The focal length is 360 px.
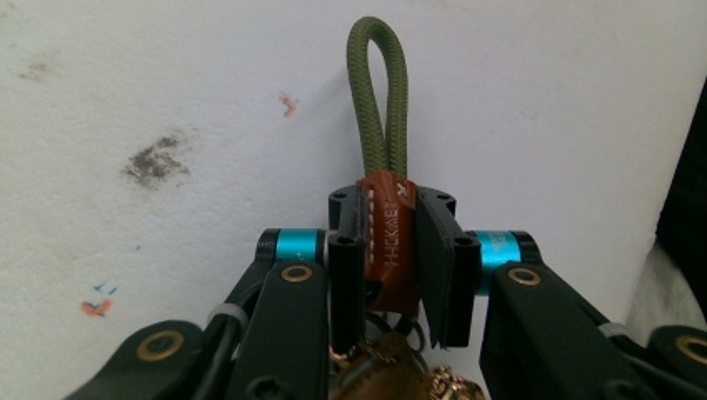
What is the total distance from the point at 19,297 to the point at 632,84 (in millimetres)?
259

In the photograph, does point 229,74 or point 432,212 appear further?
point 229,74

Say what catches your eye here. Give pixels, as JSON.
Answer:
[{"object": "brown leather band", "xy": [387, 234]}]

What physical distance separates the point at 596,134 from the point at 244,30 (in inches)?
6.49

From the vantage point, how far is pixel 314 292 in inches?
2.61

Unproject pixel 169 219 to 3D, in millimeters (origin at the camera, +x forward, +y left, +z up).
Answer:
(126, 64, -7)

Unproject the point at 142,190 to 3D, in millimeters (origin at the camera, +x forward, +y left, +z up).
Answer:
(131, 76, 3)

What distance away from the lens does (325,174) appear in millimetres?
138

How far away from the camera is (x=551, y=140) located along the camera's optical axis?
0.152 m

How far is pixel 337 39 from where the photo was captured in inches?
6.65

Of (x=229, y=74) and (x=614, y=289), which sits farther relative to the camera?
(x=229, y=74)

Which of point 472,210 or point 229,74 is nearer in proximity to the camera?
point 472,210

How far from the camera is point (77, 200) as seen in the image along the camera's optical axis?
127 millimetres

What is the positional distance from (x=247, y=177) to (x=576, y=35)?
0.579ft

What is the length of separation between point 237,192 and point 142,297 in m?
0.046

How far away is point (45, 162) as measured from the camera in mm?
133

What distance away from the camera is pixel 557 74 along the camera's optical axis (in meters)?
0.169

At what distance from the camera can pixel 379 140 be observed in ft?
0.342
